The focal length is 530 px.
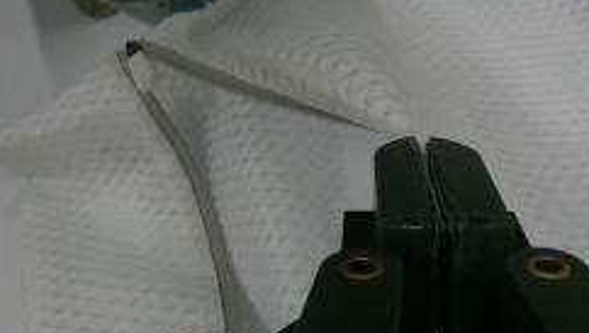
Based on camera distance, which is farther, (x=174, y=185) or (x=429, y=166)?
(x=174, y=185)

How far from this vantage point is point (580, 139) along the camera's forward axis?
0.666 ft

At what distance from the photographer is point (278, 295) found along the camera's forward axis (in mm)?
198

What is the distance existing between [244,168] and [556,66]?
0.473 feet

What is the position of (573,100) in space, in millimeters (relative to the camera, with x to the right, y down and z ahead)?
(120, -28, 212)

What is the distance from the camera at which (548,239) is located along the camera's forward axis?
189mm

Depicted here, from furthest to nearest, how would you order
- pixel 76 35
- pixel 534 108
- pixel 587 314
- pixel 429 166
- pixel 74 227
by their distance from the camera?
pixel 76 35 > pixel 74 227 > pixel 534 108 > pixel 429 166 > pixel 587 314

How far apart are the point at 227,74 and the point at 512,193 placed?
125mm

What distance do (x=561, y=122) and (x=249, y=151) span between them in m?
0.130

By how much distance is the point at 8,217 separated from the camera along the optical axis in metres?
0.265

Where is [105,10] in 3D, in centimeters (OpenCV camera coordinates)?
(-10.4, -8.7, 31.2)

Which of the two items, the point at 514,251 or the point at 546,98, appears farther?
the point at 546,98

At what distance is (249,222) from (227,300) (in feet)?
0.100

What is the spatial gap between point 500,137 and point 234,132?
0.111 metres

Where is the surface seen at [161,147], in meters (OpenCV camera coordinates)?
(-0.057, -0.009, 0.245)

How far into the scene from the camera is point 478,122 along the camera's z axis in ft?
0.723

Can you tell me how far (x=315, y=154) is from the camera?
0.213 meters

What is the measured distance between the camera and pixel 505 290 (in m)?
0.068

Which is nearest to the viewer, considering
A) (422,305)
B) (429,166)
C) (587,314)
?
(587,314)

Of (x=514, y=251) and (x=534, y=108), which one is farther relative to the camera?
(x=534, y=108)

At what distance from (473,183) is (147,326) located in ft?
0.542

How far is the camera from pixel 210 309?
212mm

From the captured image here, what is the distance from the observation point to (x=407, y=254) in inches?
3.09
